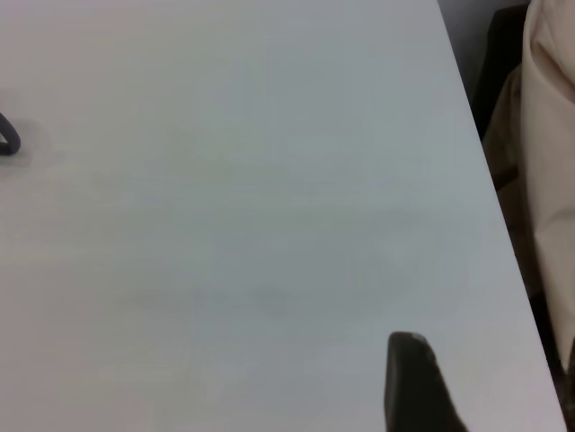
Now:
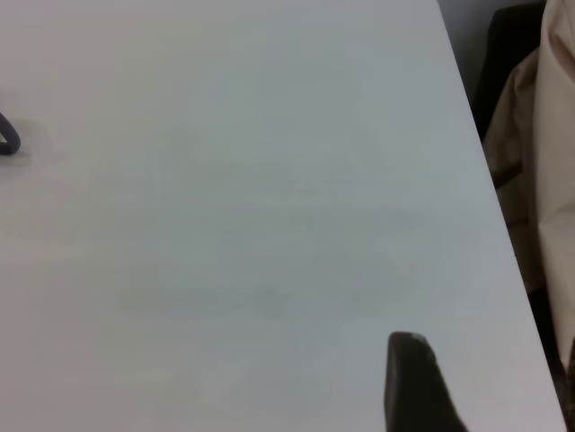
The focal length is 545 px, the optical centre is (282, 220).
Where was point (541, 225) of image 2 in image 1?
[540, 226]
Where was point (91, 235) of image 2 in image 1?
[91, 235]
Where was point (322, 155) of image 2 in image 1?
[322, 155]
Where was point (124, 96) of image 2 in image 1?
[124, 96]
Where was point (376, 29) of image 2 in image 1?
[377, 29]
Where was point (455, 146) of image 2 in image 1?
[456, 147]
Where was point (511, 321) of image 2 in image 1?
[511, 323]
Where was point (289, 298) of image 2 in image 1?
[290, 299]
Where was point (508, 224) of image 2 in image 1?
[508, 225]
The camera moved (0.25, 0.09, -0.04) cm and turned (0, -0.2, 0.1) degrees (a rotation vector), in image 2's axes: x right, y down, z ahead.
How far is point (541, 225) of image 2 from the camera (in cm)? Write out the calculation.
In image 1: (540, 226)
Lens distortion: small
With the camera's turn undone = (540, 226) rotated by (0, 0.2, -0.1) degrees = (542, 226)
Shift in x = 542 − 541 = 1 px, too small to triangulate
Depth ≈ 63.0 cm
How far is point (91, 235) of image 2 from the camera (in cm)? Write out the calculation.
In image 1: (91, 235)
Lens distortion: small
With the camera's turn undone = (91, 235) rotated by (0, 0.2, -0.1) degrees = (93, 235)
Shift in x = 93 − 91 = 2 px, too small to triangulate
Depth ≈ 52.6 cm
